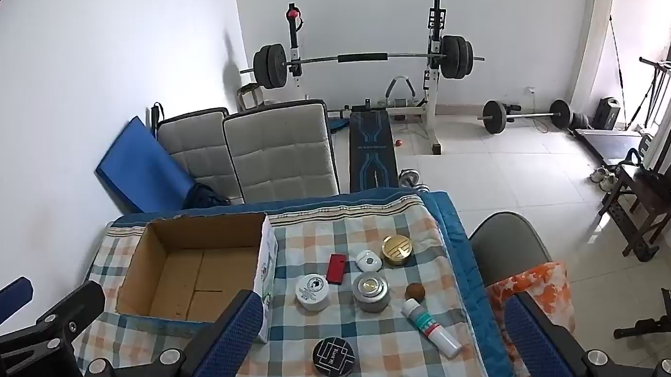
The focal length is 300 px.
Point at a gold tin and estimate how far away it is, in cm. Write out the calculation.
Pixel: (396, 250)
Edges: (396, 234), (398, 266)
Apparent size = √((398 - 396)² + (266 - 234)²) = 32 px
Real size ≈ 6.7 cm
Distance = focal length × real size / apparent size = 300 × 6.7 / 32 = 62.8 cm
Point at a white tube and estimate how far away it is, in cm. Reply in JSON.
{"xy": [431, 328], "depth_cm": 50.4}
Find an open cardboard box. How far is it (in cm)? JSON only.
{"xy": [191, 272], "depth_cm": 60.2}
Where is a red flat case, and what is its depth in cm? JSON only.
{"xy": [336, 268], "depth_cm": 62.0}
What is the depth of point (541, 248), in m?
0.506
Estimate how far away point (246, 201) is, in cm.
114.1
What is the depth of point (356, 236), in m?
0.676
